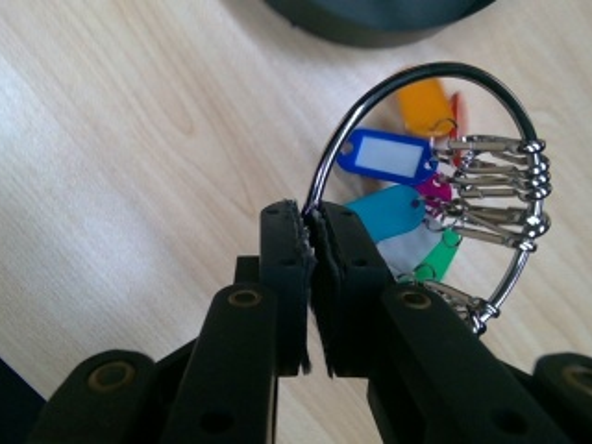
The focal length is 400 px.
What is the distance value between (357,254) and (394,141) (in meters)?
0.099

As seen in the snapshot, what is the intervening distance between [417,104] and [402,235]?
6.3cm

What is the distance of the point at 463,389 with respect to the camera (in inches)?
2.09

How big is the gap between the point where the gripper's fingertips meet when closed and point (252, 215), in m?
0.085

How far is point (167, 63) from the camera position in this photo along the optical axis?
17.5cm

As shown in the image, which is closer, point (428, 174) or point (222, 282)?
point (428, 174)

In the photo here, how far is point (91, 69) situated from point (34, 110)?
0.030 meters

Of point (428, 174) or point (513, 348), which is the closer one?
point (428, 174)

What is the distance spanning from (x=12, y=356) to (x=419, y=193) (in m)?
0.200

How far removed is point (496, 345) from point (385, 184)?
12.0 cm

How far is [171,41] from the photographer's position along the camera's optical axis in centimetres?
17.4

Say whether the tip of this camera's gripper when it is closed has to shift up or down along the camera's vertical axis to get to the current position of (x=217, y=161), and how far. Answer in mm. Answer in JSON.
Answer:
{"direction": "up", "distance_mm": 35}

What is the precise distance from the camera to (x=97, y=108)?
0.562ft

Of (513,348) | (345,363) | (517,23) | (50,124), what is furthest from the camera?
(513,348)

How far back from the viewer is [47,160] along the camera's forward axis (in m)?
0.169

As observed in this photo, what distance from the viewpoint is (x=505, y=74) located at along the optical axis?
21.3cm

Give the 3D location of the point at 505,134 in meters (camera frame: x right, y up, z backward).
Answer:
(0.111, 0.047, -0.219)

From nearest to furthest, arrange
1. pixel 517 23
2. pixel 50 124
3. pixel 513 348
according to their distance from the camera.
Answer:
pixel 50 124
pixel 517 23
pixel 513 348

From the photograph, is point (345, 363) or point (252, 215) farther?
point (252, 215)

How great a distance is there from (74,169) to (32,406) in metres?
0.119

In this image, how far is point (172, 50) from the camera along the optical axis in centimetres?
17.5

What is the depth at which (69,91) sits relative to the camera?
0.168 m

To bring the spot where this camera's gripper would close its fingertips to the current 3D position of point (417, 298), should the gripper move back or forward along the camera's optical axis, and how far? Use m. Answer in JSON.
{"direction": "back", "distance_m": 0.036}

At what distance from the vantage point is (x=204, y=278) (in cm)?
19.3

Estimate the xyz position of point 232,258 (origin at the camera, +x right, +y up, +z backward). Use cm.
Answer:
(-3.1, -1.8, -19.5)

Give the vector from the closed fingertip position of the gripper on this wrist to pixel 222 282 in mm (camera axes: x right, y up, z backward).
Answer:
(-38, -23, -83)

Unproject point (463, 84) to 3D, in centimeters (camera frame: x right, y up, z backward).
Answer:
(8.4, 7.0, -20.8)
